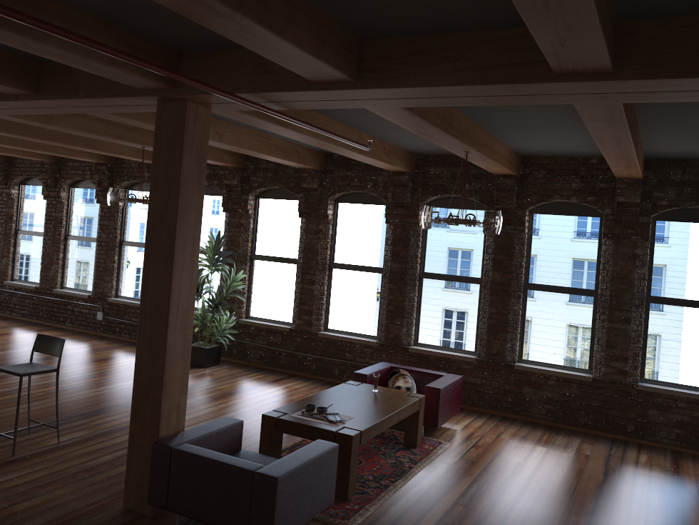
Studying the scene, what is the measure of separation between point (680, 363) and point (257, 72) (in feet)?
20.4

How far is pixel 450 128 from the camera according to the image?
551 centimetres

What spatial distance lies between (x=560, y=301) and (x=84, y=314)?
8.49 metres

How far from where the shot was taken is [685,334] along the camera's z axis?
756 centimetres

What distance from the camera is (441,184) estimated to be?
28.5ft

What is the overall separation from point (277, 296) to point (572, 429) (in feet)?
15.5

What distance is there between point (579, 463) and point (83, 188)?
9910 mm

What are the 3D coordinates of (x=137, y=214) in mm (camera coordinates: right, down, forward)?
(-3873, -874, 11515)

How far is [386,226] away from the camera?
30.4ft

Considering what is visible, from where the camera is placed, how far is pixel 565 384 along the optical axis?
8.01 meters

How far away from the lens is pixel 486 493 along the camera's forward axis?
5.71 meters

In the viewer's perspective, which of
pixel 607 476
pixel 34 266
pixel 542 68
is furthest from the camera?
pixel 34 266

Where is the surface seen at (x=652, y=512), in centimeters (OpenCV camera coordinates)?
(263, 216, 560)

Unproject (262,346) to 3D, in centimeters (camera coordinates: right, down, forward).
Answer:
(-137, 131, 1002)

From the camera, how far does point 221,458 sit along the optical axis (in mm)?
4376

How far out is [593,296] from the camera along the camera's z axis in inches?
315

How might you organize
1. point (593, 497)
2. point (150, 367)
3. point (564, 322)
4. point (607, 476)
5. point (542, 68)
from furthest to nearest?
point (564, 322)
point (607, 476)
point (593, 497)
point (150, 367)
point (542, 68)

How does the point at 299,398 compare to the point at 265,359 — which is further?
the point at 265,359

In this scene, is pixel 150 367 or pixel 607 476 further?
pixel 607 476

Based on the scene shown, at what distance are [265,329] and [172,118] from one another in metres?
5.76

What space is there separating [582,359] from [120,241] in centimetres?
818

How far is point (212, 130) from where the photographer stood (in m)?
7.14
